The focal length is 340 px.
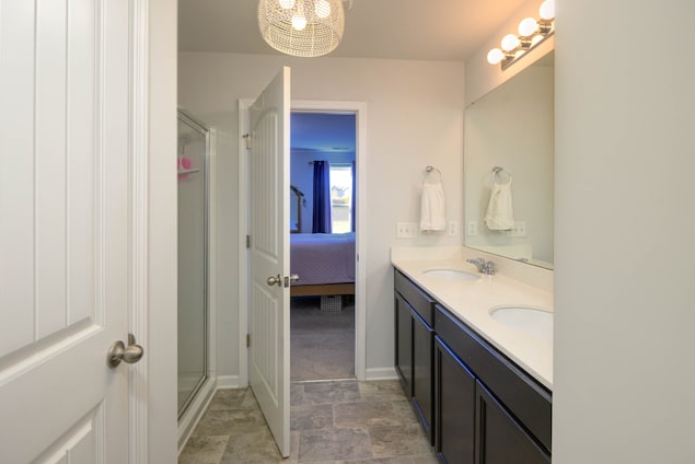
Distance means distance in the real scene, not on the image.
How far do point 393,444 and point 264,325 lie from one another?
3.15ft

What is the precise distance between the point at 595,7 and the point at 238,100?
2255 millimetres

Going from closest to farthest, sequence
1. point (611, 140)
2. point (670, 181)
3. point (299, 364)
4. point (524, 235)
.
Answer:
point (670, 181) < point (611, 140) < point (524, 235) < point (299, 364)

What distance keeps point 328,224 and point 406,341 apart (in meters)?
5.04

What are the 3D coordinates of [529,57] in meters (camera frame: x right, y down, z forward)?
(0.93, -0.89, 1.72)

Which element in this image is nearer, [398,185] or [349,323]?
[398,185]

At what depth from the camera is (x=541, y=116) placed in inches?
64.6

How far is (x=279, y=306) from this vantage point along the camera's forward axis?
170 cm

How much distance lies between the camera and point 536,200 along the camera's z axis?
5.51 feet

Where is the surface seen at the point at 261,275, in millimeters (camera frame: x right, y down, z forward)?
(-529, 265, 2062)

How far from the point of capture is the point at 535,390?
31.4 inches

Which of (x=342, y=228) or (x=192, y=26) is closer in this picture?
(x=192, y=26)

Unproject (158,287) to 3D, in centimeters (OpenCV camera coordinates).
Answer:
(-59, 17, 105)

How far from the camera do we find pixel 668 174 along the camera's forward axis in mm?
372

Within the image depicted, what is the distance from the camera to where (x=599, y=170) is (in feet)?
1.53

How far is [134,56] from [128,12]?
0.36 feet

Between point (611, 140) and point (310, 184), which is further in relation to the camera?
point (310, 184)

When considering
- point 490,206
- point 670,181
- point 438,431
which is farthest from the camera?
point 490,206

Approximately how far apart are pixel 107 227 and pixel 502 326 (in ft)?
3.82

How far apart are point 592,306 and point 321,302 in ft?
12.7

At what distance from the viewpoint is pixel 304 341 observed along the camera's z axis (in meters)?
3.16

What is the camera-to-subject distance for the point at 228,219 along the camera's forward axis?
2.37m

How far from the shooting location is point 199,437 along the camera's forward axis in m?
1.84
